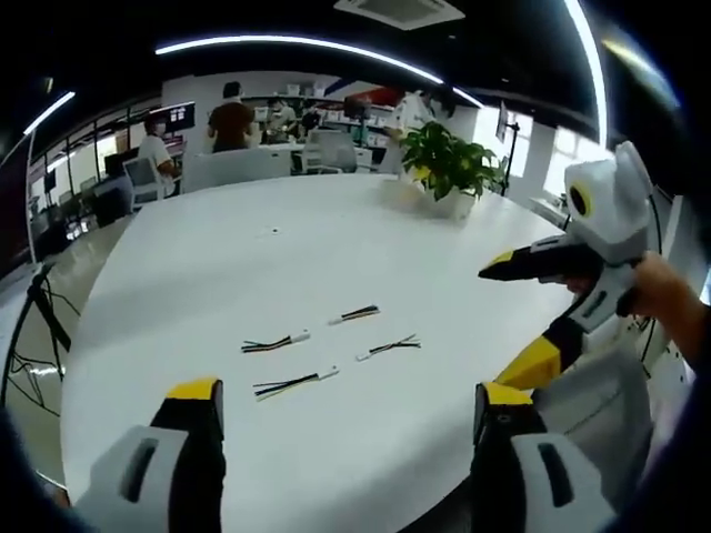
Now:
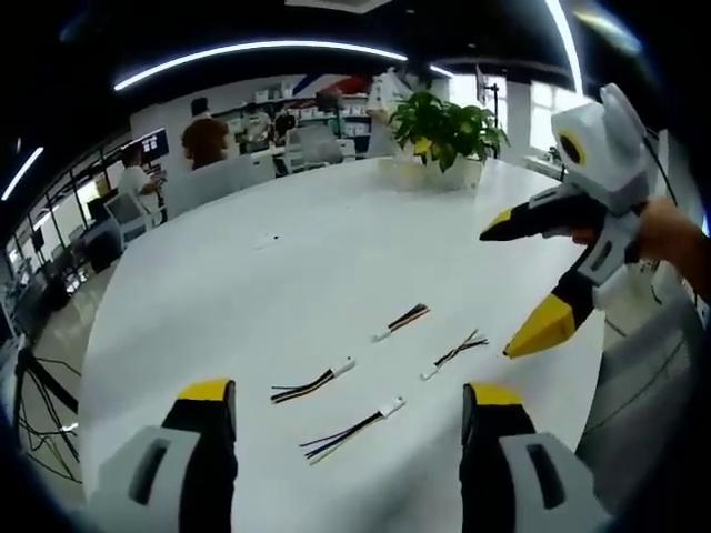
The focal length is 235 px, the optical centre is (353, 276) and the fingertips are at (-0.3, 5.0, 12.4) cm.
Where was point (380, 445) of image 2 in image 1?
[311, 398]
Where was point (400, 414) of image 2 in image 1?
[332, 380]
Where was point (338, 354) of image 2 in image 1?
[298, 326]
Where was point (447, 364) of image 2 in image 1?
[379, 354]
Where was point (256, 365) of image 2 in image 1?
[234, 324]
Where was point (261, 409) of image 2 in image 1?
[231, 355]
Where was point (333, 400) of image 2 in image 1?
[286, 358]
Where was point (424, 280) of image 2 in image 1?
[388, 288]
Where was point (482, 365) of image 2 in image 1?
[410, 362]
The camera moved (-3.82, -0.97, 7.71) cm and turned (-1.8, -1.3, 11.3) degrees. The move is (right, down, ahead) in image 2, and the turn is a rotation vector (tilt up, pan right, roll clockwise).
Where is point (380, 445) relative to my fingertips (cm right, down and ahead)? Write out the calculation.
Same point in image 1: (311, 398)
Lens distortion: too large to triangulate
Estimated depth: about 16.1 cm
Right of the camera: about 2.3 cm
Down from the camera: about 14.4 cm
Offset = (right, down, depth) - fingertips = (2.3, 14.4, 16.1) - (-0.3, 5.0, 12.4) = (2.6, 9.4, 3.7) cm
Would closing now pinch that exact spot? no
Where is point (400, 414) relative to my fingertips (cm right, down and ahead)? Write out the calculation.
Same point in image 1: (332, 380)
Lens distortion: too large to triangulate
Estimated depth: about 18.4 cm
Right of the camera: about 4.3 cm
Down from the camera: about 12.6 cm
Offset = (right, down, depth) - fingertips = (4.3, 12.6, 18.4) - (-0.3, 5.0, 12.4) = (4.6, 7.6, 6.0) cm
Would closing now pinch that exact spot? no
